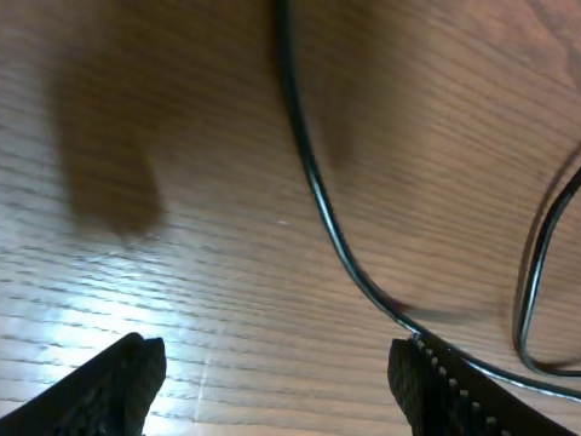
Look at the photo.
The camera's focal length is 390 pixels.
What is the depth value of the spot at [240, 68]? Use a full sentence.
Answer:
Seen from the camera, the spot at [240, 68] lies at a depth of 114 millimetres.
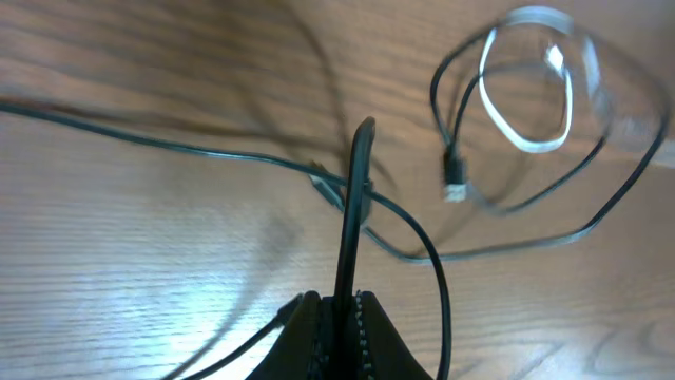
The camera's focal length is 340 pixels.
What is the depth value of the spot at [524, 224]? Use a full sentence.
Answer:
Seen from the camera, the spot at [524, 224] lies at a depth of 309 millimetres.
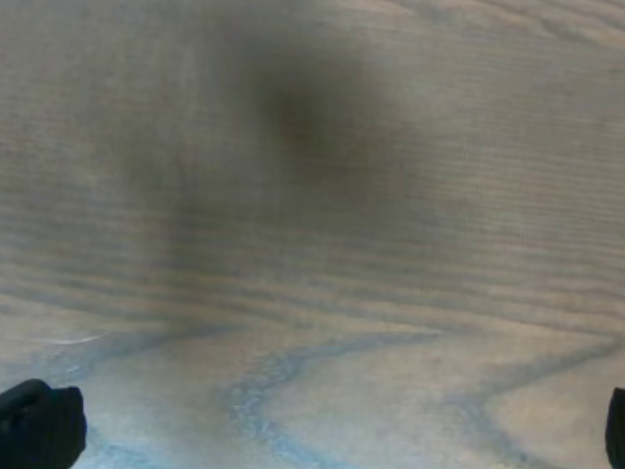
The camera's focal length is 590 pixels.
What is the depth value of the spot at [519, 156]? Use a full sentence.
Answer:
Seen from the camera, the spot at [519, 156] lies at a depth of 325 millimetres.
